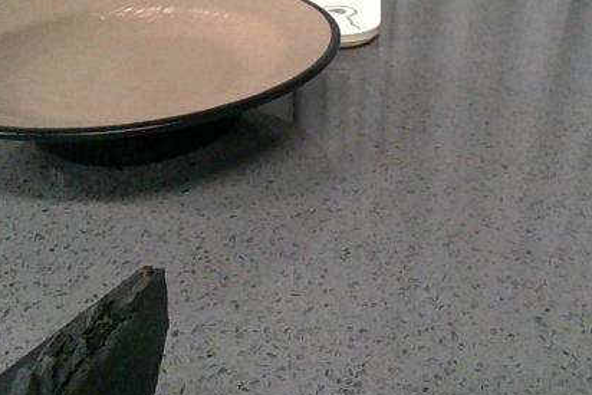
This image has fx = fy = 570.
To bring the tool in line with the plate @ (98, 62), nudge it left.
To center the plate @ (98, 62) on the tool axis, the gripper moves 14.7 cm to the left and 4.6 cm down.
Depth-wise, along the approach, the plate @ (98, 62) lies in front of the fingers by 23.1 cm.
